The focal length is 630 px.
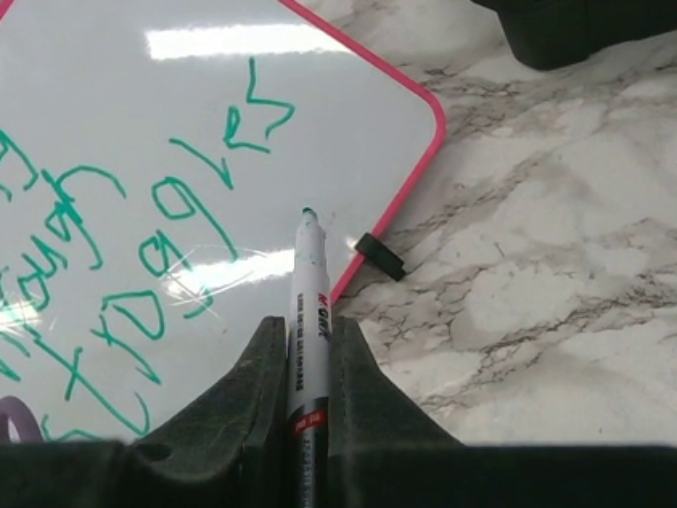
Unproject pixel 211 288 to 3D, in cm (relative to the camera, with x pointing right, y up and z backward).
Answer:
(-8.0, -2.2, -39.9)

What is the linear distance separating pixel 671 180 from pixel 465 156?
12.6 cm

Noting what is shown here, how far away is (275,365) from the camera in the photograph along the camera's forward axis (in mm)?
114

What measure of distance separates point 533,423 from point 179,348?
218mm

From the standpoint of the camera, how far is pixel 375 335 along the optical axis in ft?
1.351

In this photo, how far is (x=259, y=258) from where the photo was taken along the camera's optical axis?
15.71 inches

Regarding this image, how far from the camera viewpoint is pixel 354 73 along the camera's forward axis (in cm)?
39.9

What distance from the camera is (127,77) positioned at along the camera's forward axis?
0.396m

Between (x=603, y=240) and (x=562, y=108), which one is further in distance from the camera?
(x=562, y=108)

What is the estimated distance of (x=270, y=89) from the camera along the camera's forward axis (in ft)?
1.306

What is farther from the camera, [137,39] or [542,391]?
[137,39]

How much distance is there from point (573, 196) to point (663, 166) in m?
0.053

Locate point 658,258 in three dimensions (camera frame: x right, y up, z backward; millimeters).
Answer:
(182, -2, -357)

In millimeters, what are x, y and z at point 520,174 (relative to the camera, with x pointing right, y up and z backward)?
(117, 51, -404)

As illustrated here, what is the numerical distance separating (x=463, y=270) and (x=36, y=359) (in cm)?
27.6

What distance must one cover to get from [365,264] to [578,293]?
13.7 centimetres

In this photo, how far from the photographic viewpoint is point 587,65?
40.8 centimetres

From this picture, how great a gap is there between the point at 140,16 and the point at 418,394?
11.55 inches

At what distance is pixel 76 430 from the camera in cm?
39.7

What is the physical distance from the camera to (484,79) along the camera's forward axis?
0.435 m

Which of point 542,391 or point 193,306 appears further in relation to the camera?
point 193,306
